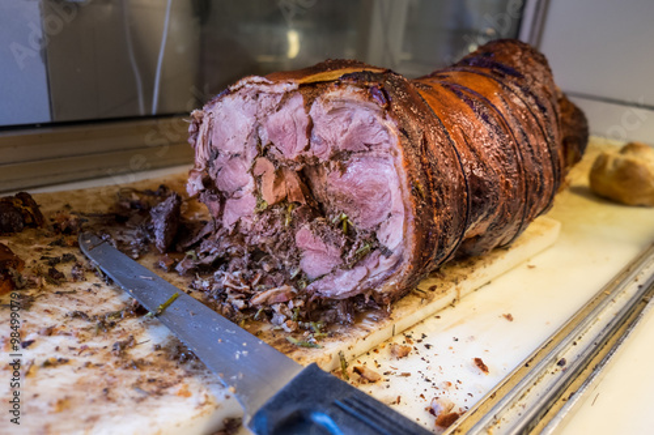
**From where this photo was taken, how far away is the large knife?**
56.5 cm.

**From where this photo was taken, how far away is the spot at pixel x=540, y=143?**
80.6 cm.

**From where this photo was taken, how far away is the spot at pixel x=525, y=244?**
84.2 cm.

**From where this photo was taken, how far away is the spot at pixel x=638, y=306?**
72.6 cm.

